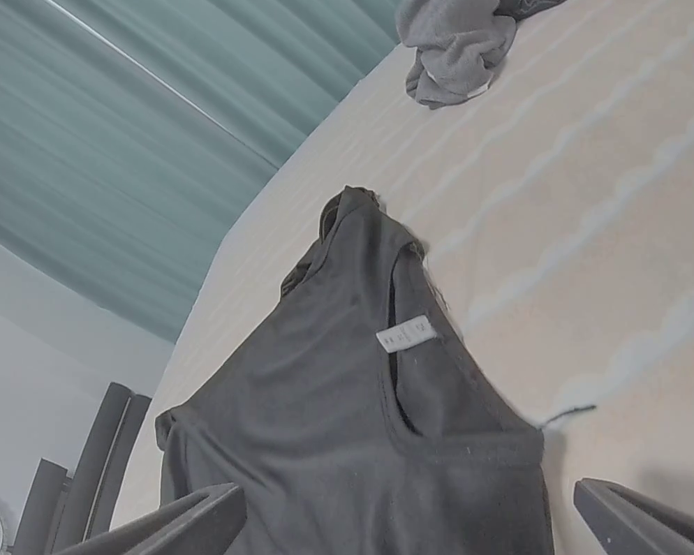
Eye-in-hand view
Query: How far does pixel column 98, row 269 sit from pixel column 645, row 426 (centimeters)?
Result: Close to 274.0 cm.
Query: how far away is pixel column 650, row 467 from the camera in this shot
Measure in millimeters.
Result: That's 87 mm.
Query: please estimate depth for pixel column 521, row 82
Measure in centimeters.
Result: 30.4 cm or so.
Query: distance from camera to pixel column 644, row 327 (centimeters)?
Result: 11.5 cm or so.
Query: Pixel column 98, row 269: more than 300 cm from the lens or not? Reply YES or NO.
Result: NO
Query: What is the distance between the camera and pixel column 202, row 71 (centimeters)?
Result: It's about 148.2 cm away.
